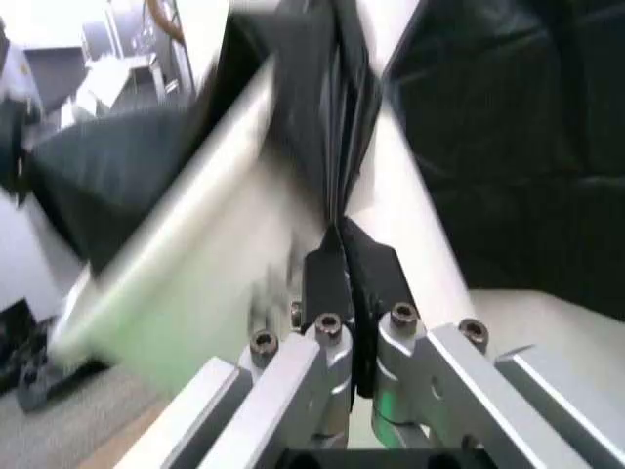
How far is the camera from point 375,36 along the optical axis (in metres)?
0.467

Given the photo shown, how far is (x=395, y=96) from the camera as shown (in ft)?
1.422

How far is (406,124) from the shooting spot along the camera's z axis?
43.5 cm
